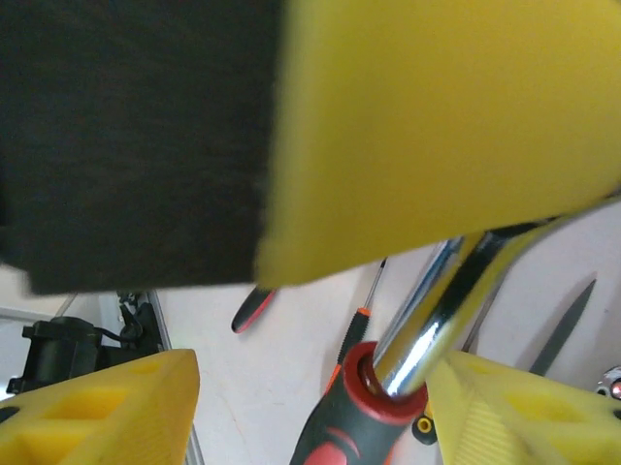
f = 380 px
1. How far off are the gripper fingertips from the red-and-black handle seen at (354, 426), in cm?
1.7cm
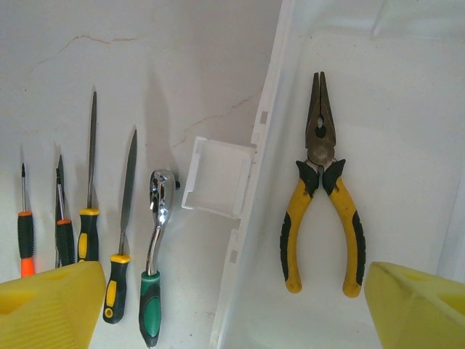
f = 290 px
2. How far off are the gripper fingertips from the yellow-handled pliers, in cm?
14.6cm
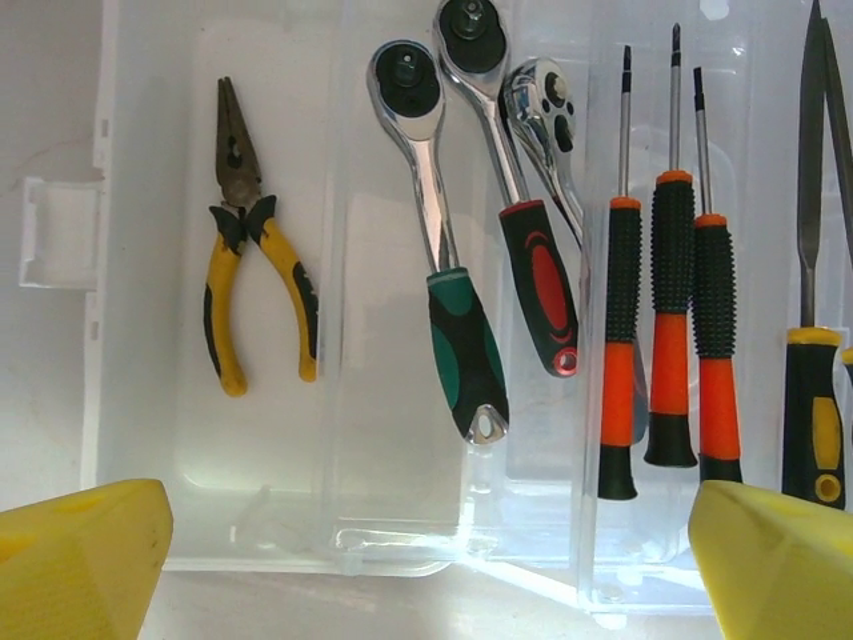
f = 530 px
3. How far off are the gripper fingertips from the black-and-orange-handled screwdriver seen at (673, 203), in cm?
13.0cm
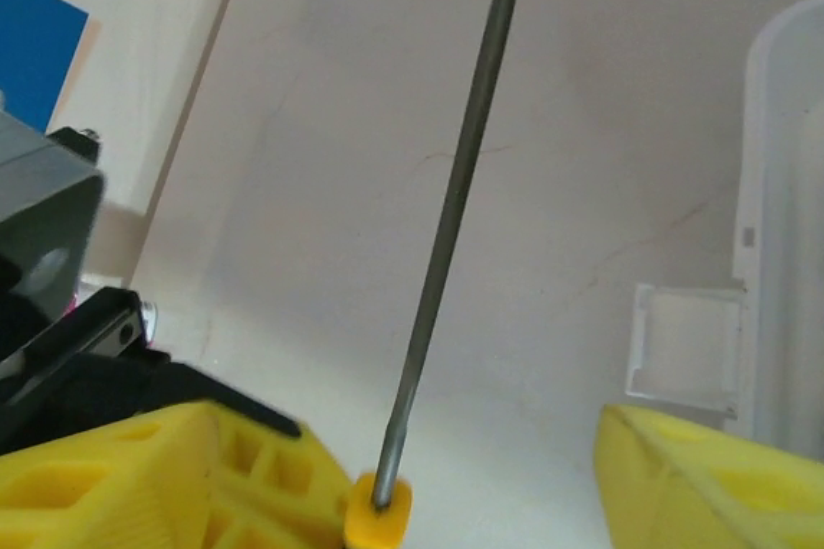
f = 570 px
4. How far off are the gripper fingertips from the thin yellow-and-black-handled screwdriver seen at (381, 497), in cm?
2.6cm
